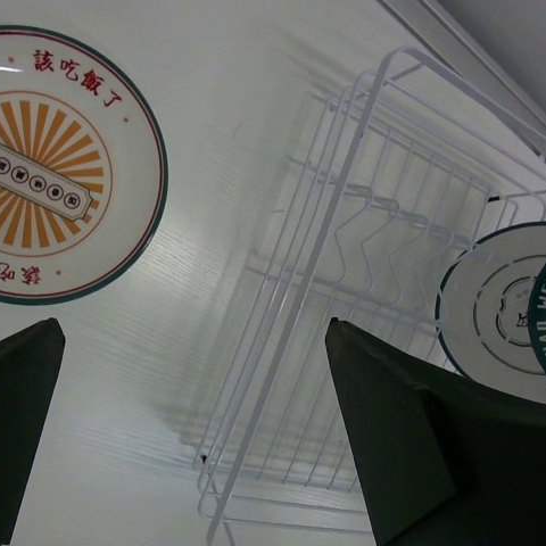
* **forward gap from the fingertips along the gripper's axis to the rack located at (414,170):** 12 inches
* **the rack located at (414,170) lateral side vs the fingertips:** right
